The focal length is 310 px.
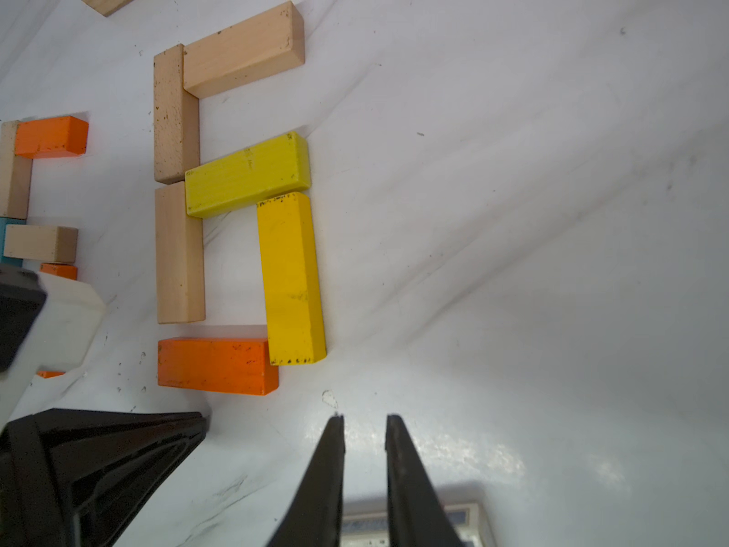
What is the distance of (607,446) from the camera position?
132mm

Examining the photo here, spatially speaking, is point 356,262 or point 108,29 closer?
point 356,262

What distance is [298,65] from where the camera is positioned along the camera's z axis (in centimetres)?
18.9

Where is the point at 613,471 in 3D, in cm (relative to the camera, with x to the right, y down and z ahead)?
(10.4, 7.7, 13.1)

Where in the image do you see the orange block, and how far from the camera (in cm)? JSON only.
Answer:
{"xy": [215, 365], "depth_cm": 19.2}

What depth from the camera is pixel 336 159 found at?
0.180m

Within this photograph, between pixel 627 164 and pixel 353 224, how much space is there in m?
0.128

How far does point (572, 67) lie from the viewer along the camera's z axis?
0.137 metres

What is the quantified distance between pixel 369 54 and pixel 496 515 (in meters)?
0.233

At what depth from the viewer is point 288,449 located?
188 millimetres

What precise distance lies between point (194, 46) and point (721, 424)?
33.2 cm

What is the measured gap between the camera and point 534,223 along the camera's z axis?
14.2 cm

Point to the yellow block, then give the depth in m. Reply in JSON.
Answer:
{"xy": [292, 279], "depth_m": 0.174}

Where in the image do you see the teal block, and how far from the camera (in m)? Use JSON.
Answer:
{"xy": [0, 238], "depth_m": 0.286}

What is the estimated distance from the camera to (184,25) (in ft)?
0.751

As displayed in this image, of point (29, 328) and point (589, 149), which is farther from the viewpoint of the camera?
point (589, 149)

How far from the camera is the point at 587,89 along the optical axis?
5.31 inches

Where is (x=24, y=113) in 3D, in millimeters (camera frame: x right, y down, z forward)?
(-355, -155, 309)

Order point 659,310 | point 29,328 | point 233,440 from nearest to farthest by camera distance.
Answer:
point 29,328 < point 659,310 < point 233,440

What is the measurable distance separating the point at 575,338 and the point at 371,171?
4.95 inches
